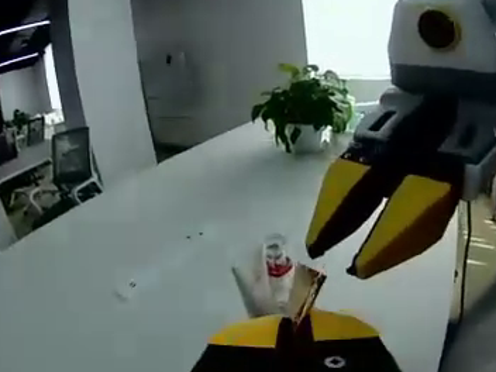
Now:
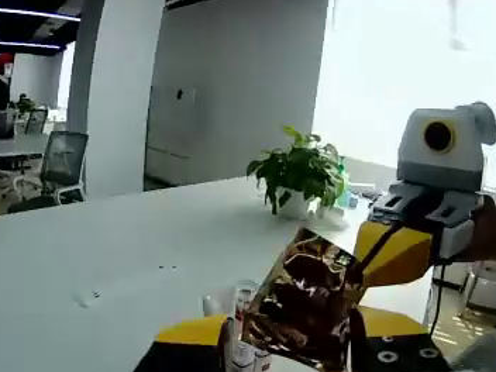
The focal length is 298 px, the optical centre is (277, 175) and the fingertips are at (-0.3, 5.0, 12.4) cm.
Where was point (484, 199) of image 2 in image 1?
out of view
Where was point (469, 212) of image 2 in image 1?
[495, 130]
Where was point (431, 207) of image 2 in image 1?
[444, 132]
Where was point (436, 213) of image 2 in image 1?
[451, 141]
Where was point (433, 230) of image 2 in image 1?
[452, 174]
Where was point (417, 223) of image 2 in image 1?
[428, 163]
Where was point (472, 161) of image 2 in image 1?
[488, 58]
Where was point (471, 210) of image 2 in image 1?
out of view
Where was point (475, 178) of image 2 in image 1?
[495, 80]
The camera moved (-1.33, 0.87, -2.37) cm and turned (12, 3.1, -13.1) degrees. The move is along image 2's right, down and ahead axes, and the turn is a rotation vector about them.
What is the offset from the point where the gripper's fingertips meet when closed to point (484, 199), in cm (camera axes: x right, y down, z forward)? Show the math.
Same point in image 1: out of view, so can't triangulate
Estimated depth ≈ 22.1 cm
Right of the camera ≈ 18.7 cm
Down from the camera ≈ 2.1 cm
Offset = (right, down, depth) - fingertips = (18.7, 2.1, 22.1) - (-0.3, 5.0, 12.4) = (19.0, -2.9, 9.7) cm
If I closed now, would that point be between the fingertips? no
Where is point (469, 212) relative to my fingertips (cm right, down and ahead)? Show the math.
Same point in image 1: (495, 130)
Lens distortion: too large to triangulate
Estimated depth ≈ 17.5 cm
Right of the camera ≈ 13.4 cm
Down from the camera ≈ 2.5 cm
Offset = (right, down, depth) - fingertips = (13.4, 2.5, 17.5) - (-0.3, 5.0, 12.4) = (13.7, -2.5, 5.1) cm
If I closed now, would that point be between the fingertips? no
